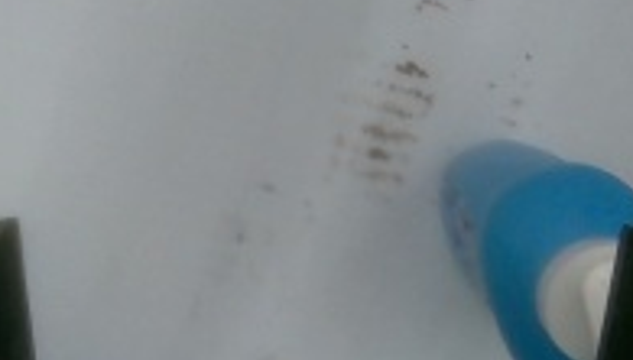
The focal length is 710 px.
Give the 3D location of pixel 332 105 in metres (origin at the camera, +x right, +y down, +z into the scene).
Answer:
(0.007, -0.038, 0.370)

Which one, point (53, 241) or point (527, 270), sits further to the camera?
point (53, 241)

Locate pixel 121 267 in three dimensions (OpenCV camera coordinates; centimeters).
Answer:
(-11.0, 5.0, 38.6)

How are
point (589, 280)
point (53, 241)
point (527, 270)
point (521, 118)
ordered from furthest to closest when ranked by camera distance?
point (53, 241), point (521, 118), point (527, 270), point (589, 280)

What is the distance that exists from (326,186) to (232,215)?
0.05 meters

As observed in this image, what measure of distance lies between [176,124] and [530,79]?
0.18 metres

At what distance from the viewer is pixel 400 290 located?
37.5 centimetres

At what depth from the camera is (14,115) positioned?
38.5 cm

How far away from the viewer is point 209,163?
37.8 centimetres

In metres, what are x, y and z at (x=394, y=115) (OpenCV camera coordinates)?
(0.038, -0.032, 0.368)

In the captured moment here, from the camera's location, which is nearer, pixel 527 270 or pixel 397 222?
pixel 527 270

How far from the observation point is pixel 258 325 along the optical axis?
38.2 cm

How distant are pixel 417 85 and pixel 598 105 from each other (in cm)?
8.7

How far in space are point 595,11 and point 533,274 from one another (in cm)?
20.3

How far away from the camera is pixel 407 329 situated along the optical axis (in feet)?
1.23

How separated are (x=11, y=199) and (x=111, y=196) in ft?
0.20

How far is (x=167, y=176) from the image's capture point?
38.0 cm

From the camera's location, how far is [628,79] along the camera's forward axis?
0.36m

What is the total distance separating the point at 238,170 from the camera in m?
0.38

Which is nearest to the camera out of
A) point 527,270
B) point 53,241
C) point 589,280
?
point 589,280

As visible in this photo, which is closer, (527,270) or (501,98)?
(527,270)

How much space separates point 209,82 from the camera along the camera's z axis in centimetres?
37.5

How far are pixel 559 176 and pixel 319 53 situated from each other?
0.18 metres
